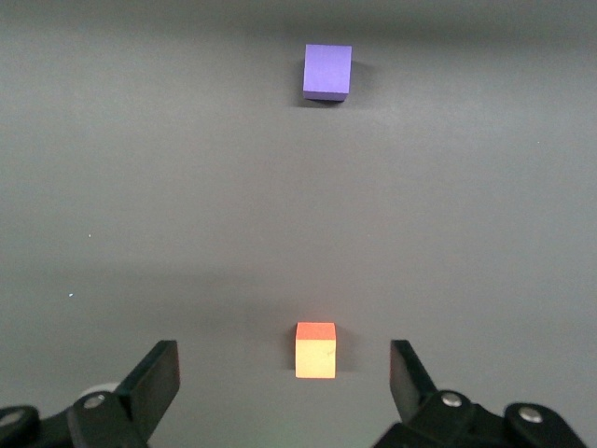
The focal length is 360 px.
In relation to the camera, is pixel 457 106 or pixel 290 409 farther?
pixel 290 409

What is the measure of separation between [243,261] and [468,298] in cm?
36.8

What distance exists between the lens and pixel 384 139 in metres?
0.547

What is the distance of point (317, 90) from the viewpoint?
48.7cm

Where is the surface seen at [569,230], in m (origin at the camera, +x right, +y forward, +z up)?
(0.418, 0.557, -0.007)

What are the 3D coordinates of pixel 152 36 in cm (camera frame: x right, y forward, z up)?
(-22.3, 53.7, 28.3)

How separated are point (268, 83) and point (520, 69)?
37.2 centimetres

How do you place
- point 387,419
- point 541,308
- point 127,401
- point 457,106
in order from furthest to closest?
point 387,419, point 541,308, point 457,106, point 127,401

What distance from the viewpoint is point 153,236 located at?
0.586 meters

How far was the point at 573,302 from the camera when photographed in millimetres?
575

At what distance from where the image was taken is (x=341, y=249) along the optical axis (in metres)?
0.576

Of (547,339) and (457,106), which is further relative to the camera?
(547,339)

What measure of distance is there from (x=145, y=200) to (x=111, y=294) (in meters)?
0.174

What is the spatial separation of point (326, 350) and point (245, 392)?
0.610ft

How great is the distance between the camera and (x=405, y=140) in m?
0.546

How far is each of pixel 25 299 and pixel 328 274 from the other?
0.520 m

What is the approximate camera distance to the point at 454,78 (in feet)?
1.735

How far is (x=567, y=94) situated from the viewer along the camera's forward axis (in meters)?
0.526

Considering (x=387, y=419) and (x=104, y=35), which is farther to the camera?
(x=387, y=419)

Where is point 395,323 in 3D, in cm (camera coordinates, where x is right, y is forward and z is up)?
(15.6, 59.2, -16.1)

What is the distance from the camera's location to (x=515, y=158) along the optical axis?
54.3cm

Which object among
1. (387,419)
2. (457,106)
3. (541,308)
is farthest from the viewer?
(387,419)

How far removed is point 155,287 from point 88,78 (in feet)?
1.124
